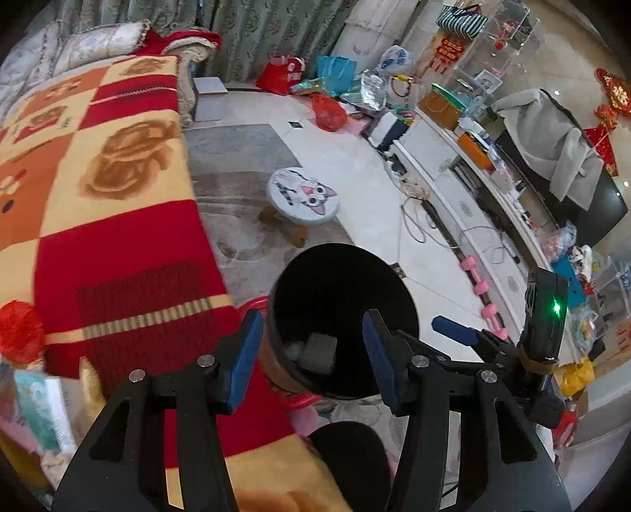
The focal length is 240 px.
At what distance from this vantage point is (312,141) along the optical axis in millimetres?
1375

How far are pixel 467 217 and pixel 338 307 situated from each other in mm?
1246

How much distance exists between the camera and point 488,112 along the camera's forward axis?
1.08 meters

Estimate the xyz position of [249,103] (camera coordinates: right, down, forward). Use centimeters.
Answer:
(-43.3, -107.1, 140.6)

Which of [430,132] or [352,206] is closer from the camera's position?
[352,206]

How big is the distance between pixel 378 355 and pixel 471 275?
149.8cm

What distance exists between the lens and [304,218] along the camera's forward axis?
30.32 inches

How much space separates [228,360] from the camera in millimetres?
79

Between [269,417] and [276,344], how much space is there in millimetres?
75

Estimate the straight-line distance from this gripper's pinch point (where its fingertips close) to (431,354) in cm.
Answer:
9.2

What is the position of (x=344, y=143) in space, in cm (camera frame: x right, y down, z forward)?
(21.6, -77.6, 151.5)

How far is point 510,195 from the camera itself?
3.430 ft

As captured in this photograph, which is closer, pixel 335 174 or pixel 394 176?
pixel 335 174

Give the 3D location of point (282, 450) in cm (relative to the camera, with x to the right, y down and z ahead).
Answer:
(-2.6, 16.9, 16.2)

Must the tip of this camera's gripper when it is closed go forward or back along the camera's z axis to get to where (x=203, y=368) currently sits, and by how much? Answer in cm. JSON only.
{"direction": "back", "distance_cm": 5.8}

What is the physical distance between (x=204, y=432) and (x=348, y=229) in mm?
1050

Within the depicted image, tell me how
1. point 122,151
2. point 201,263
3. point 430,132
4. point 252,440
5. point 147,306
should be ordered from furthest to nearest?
point 430,132, point 122,151, point 201,263, point 147,306, point 252,440

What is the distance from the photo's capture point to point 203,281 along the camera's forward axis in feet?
0.73

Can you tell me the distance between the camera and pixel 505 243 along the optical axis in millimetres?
1056

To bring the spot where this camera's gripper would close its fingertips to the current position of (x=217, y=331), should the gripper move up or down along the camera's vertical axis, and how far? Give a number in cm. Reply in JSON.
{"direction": "down", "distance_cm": 3.2}

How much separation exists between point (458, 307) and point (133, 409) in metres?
1.34

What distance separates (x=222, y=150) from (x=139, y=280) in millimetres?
1045

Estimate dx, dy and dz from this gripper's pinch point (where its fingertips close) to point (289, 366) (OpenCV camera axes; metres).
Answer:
(-0.022, 0.075, 0.096)

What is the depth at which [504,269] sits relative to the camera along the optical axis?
107.5 centimetres

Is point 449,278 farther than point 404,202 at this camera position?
No

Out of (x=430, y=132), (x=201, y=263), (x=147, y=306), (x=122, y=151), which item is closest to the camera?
(x=147, y=306)

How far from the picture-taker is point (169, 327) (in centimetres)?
18.5
